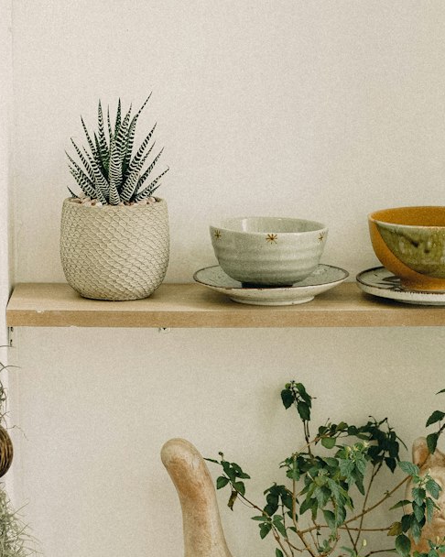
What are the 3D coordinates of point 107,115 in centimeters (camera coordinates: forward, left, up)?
(218, 18, 25)

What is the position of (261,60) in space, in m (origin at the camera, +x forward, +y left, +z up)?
(2.19, -0.06, 0.34)

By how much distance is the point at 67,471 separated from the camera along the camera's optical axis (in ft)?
7.44

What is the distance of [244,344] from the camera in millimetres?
2243

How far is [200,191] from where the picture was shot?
2.22 m

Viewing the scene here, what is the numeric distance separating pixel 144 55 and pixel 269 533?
786 mm

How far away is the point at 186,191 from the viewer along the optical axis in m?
2.22

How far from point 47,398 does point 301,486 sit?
1.43 ft

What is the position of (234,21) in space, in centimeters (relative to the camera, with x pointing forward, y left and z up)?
(218, -2, 40)

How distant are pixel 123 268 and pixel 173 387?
28 cm

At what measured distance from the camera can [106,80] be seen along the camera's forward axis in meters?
2.20

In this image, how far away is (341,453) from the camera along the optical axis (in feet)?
6.84

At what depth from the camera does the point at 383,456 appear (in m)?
2.19

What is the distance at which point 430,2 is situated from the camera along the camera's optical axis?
7.12ft

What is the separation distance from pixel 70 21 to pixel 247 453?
736 mm

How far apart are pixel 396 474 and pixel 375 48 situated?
681mm

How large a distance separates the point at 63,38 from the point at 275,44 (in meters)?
0.33

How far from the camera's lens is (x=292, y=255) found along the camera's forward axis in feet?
6.55
